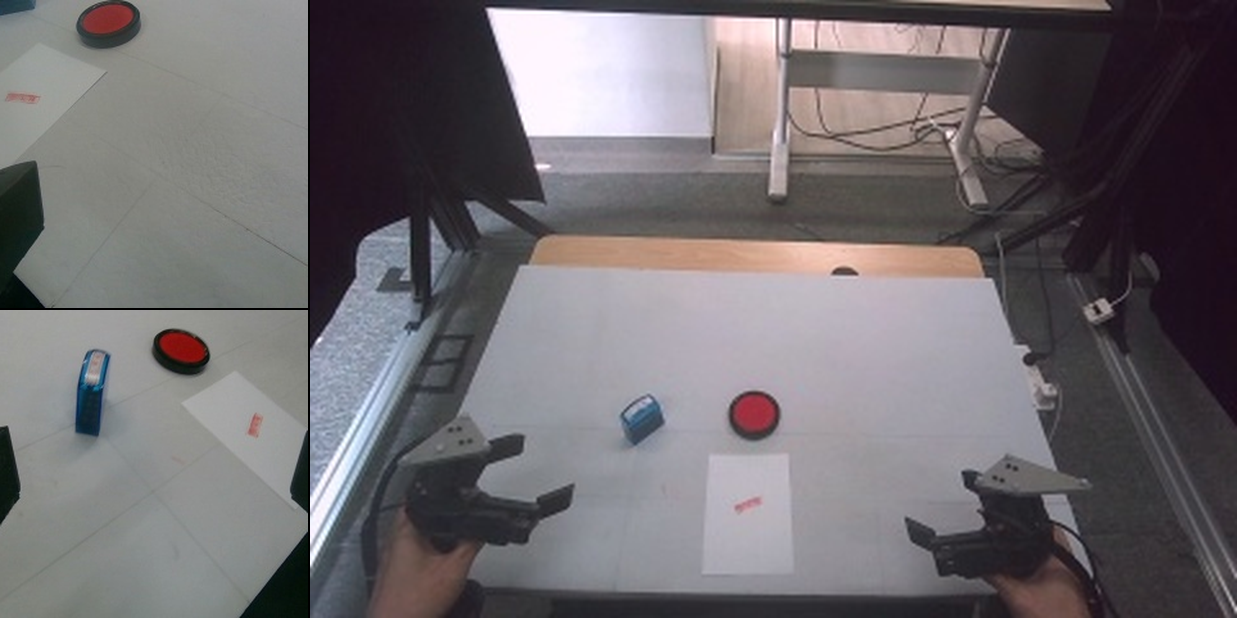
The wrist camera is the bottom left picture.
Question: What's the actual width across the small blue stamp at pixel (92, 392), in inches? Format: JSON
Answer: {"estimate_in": 0.8}

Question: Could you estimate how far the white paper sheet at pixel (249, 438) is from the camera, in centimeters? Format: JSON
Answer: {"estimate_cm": 28.4}

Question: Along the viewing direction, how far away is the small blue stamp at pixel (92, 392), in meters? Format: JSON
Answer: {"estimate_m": 0.213}

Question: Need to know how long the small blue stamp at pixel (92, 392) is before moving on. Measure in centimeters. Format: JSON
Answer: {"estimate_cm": 7.0}

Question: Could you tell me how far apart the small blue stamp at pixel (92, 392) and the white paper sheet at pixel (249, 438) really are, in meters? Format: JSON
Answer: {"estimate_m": 0.167}

